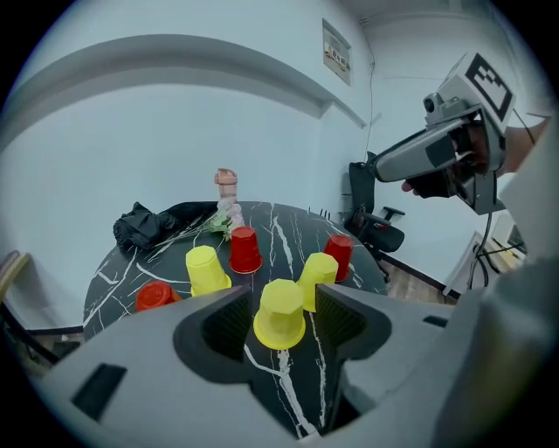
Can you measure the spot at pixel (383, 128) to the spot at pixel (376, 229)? approx. 108.8 centimeters
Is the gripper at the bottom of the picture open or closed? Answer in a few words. It looks open.
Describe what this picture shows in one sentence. A gripper reaches toward red and yellow cups on a dark marbled table, with a black bag and a vase-like object behind them and another hand-held gripper at the right.
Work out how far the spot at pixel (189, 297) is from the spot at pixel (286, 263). approx. 20.6 centimeters
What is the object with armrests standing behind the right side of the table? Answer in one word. Chair
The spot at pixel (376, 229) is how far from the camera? approx. 107.6 centimeters
